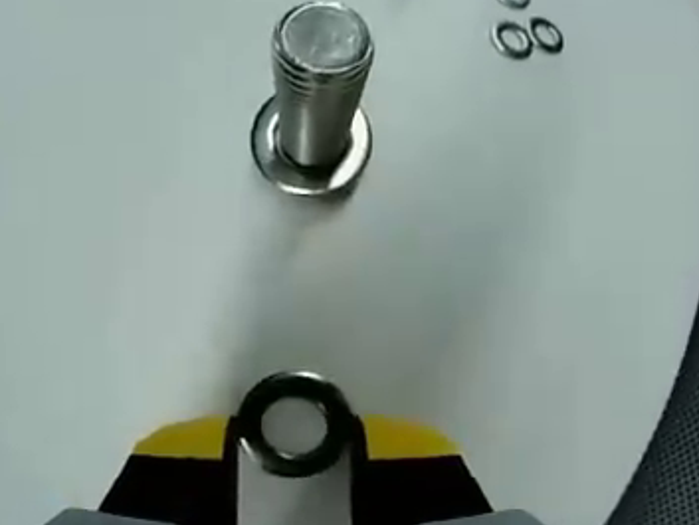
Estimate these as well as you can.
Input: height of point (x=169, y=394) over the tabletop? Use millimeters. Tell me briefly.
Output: Point (x=169, y=394) is 0 mm above the tabletop.
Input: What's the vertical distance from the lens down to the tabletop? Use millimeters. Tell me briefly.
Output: The camera is 136 mm above the tabletop.
